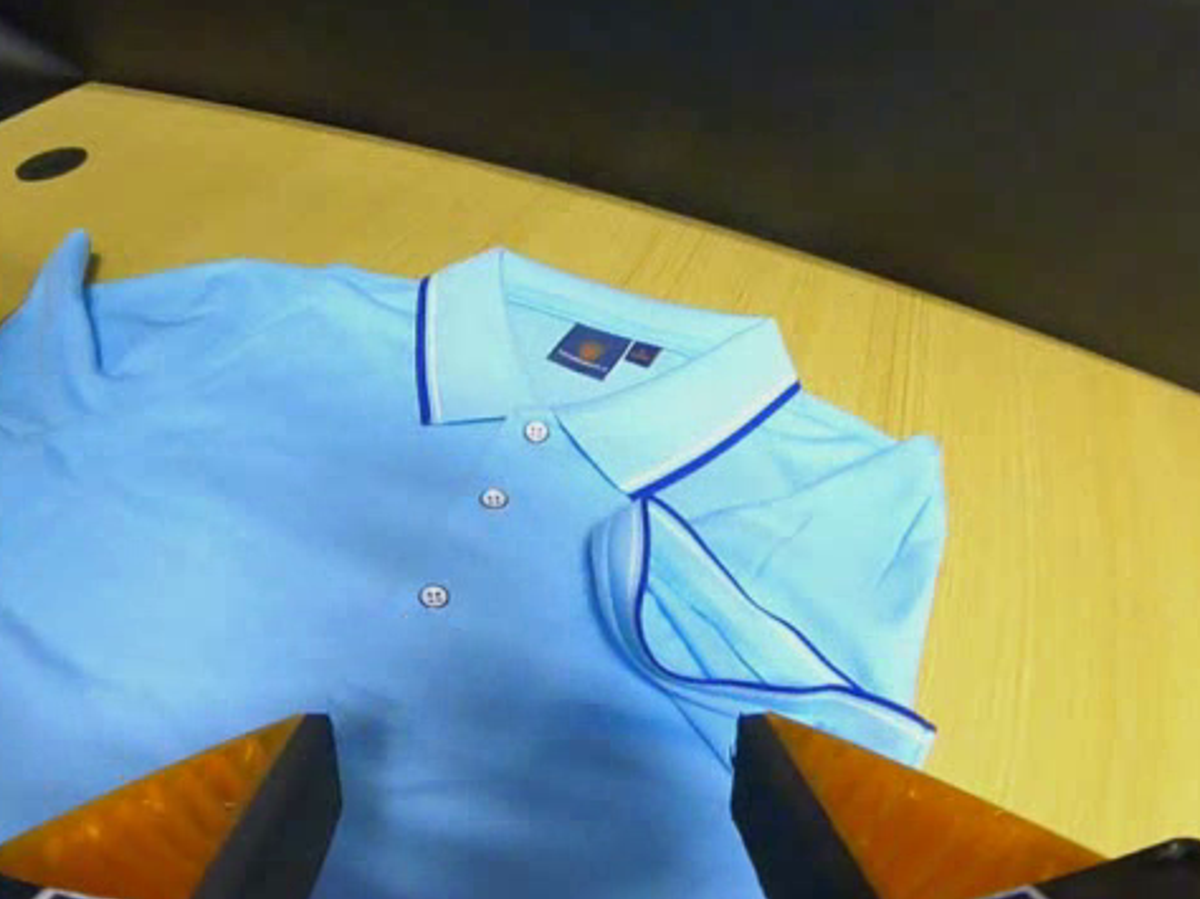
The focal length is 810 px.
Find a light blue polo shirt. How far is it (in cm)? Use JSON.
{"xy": [467, 502], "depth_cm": 27.1}
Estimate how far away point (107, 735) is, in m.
0.182
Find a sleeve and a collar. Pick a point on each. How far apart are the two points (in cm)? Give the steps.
Sleeve: pixel (94, 338), depth ~ 33.5 cm
Collar: pixel (682, 414), depth ~ 30.7 cm
Gap across the image ~ 26.2 cm
Depth gap = 33.5 - 30.7 = 2.8 cm
Straight-line distance = sqrt(gap across the image**2 + depth gap**2) = sqrt(26.2**2 + 2.8**2) = 26.3 cm
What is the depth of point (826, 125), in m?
0.352
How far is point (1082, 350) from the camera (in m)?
0.372
